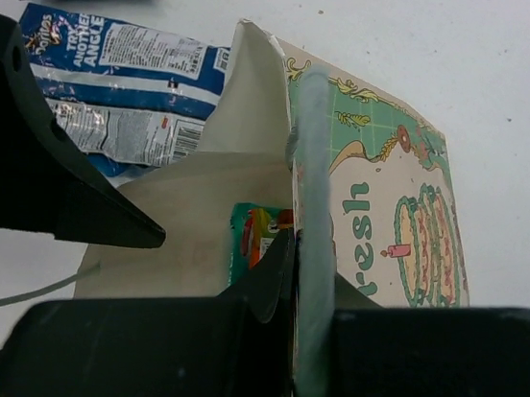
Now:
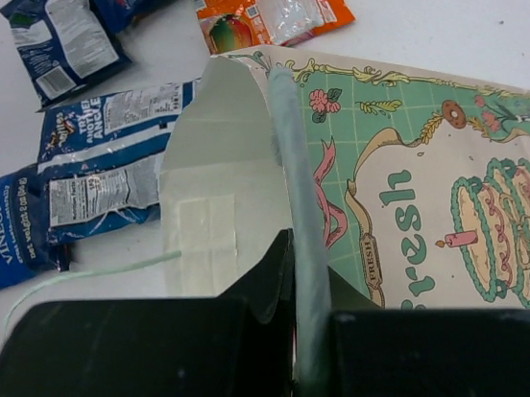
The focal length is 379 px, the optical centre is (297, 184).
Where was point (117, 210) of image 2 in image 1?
[88, 153]
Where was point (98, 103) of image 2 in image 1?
[100, 24]
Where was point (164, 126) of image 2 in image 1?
[175, 85]
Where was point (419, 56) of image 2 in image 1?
[435, 118]
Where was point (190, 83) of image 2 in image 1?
[215, 50]
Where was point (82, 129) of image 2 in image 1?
[70, 46]
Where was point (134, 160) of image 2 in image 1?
[124, 106]
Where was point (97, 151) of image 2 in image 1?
[83, 78]
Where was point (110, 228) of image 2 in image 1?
hidden
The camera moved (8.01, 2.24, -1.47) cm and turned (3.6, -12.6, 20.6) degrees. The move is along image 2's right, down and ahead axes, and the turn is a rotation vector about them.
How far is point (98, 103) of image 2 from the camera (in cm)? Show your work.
Same point in image 1: (100, 24)
Lens distortion: small
Corrected for the turn = (100, 24) rotated by (-3.6, 12.6, -20.6) degrees = (164, 121)
Shift in x = 164 - 98 = 66 px
Pixels from centre = 164 - 297 = -133 px
Depth = (focal length * move right - pixels from centre * move ahead) / shift = (379 * 8.01 - (-133) * (-1.47)) / 66 = (3035.79 - 195.51) / 66 = 2840.28 / 66 = 43.0 cm
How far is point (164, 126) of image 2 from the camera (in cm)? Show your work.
Same point in image 1: (175, 85)
Lens distortion: small
Corrected for the turn = (175, 85) rotated by (-3.6, 12.6, -20.6) degrees = (241, 146)
Shift in x = 241 - 164 = 77 px
Pixels from centre = 241 - 297 = -56 px
Depth = (focal length * move right - pixels from centre * move ahead) / shift = (379 * 8.01 - (-56) * (-1.47)) / 77 = (3035.79 - 82.32) / 77 = 2953.47 / 77 = 38.4 cm
